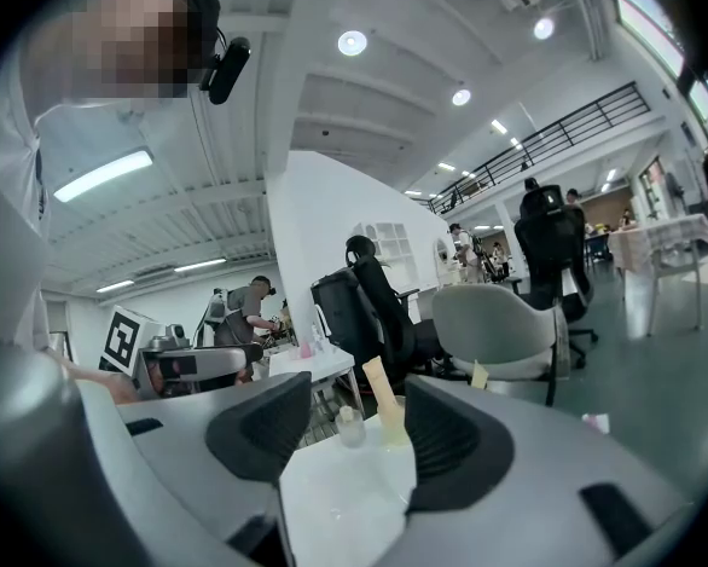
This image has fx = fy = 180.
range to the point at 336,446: 0.4 m.
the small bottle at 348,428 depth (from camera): 0.4 m.
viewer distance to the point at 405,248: 3.2 m.
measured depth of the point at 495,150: 3.6 m.
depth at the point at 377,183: 3.3 m.
